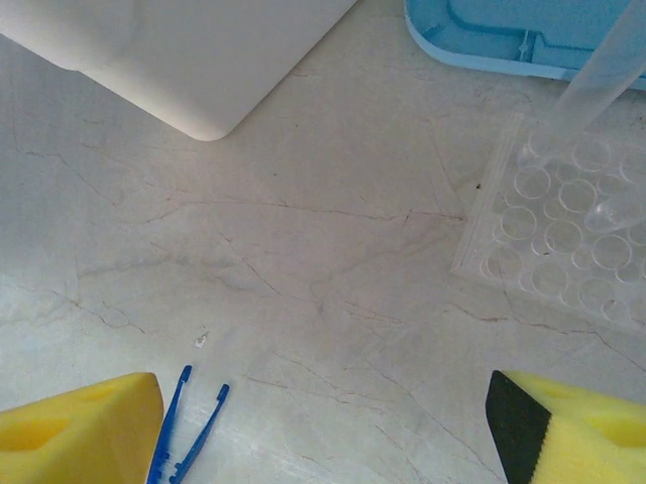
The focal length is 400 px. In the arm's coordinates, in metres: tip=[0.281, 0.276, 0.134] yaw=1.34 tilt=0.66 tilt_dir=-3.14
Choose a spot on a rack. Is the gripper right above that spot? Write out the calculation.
Rack: at (565, 232)
Spot straight below the gripper: (364, 348)
Error right in the picture: about 0.099 m
Error up in the picture: about 0.055 m
Picture right, in the arm's axes = (cos(yaw), sin(yaw)) = (cos(1.34), sin(1.34)) = (0.229, 0.973)
Picture up, in the arm's axes = (-sin(yaw), cos(yaw)) = (-0.973, 0.229)
Move = error right * picture right + error up * picture up = 0.099 * (0.229, 0.973) + 0.055 * (-0.973, 0.229) = (-0.031, 0.109) m
Goal = tip + move = (0.281, 0.276) + (-0.031, 0.109) = (0.250, 0.385) m
Length of the move = sqrt((-0.031)^2 + 0.109^2) = 0.113 m
Lined up (within 0.02 m)? 0.113 >= 0.02, so no
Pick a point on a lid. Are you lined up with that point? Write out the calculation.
Lid: at (485, 24)
Spot straight below the gripper: (364, 348)
Error right in the picture: about 0.072 m
Error up in the picture: about 0.172 m
Picture right, in the arm's axes = (cos(yaw), sin(yaw)) = (cos(1.34), sin(1.34)) = (0.229, 0.973)
Picture up, in the arm's axes = (-sin(yaw), cos(yaw)) = (-0.973, 0.229)
Move = error right * picture right + error up * picture up = 0.072 * (0.229, 0.973) + 0.172 * (-0.973, 0.229) = (-0.151, 0.109) m
Goal = tip + move = (0.281, 0.276) + (-0.151, 0.109) = (0.130, 0.385) m
Length of the move = sqrt((-0.151)^2 + 0.109^2) = 0.186 m
Lined up (within 0.02 m)? 0.186 >= 0.02, so no
